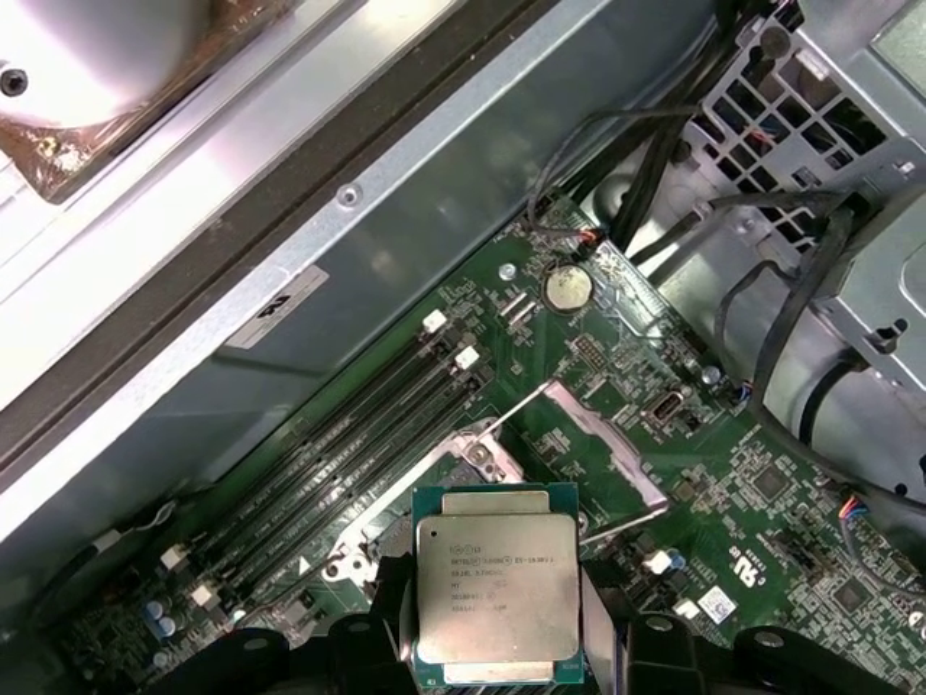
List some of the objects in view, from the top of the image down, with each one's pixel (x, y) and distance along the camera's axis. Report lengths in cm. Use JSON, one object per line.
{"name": "brown plastic bag", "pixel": [55, 162], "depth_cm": 28.3}
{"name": "black cable", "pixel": [540, 186], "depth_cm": 22.4}
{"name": "black cable", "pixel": [818, 201], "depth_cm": 22.0}
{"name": "black cable", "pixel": [839, 229], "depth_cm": 18.4}
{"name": "black cable", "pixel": [722, 312], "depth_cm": 26.6}
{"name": "silver metal computer case", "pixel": [158, 323], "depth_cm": 10.8}
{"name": "black RAM slot", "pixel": [417, 356], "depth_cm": 25.3}
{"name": "black cable", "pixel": [848, 362], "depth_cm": 25.7}
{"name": "black RAM slot", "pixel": [436, 381], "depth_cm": 25.2}
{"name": "green computer motherboard", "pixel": [604, 388], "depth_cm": 25.4}
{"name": "black cable", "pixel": [48, 592], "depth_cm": 19.9}

